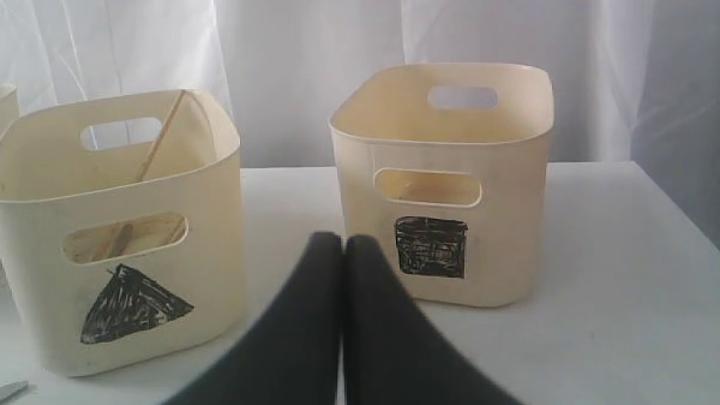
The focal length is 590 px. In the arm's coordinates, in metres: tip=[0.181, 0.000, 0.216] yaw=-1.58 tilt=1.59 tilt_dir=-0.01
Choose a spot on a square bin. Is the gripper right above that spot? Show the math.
Square bin: pixel (513, 200)
Spot straight below the gripper: below the picture
Offset right in the picture: about 0.113 m
Offset up in the picture: about 0.285 m
Picture right, in the arm's axes = (cos(yaw), sin(yaw)) = (cos(-1.58), sin(-1.58)) = (-0.009, -1.000)
Picture up, in the arm's axes = (-sin(yaw), cos(yaw)) = (1.000, -0.009)
Move = offset right * picture right + offset up * picture up = 0.113 * (-0.009, -1.000) + 0.285 * (1.000, -0.009) = (0.284, -0.116) m
Target = tip + move = (0.181, 0.000) + (0.284, -0.116) = (0.465, -0.116) m
Distance to move = sqrt(0.284^2 + (-0.116)^2) = 0.307 m
Lined up (within 0.02 m)? 0.307 >= 0.02, so no
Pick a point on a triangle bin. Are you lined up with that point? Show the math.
Triangle bin: pixel (33, 248)
Spot straight below the gripper: below the picture
Offset right in the picture: about -0.212 m
Offset up in the picture: about 0.239 m
Picture right, in the arm's axes = (cos(yaw), sin(yaw)) = (cos(-1.58), sin(-1.58)) = (-0.009, -1.000)
Picture up, in the arm's axes = (-sin(yaw), cos(yaw)) = (1.000, -0.009)
Move = offset right * picture right + offset up * picture up = -0.212 * (-0.009, -1.000) + 0.239 * (1.000, -0.009) = (0.241, 0.210) m
Target = tip + move = (0.181, 0.000) + (0.241, 0.210) = (0.422, 0.210) m
Distance to move = sqrt(0.241^2 + 0.210^2) = 0.320 m
Lined up (within 0.02 m)? 0.320 >= 0.02, so no
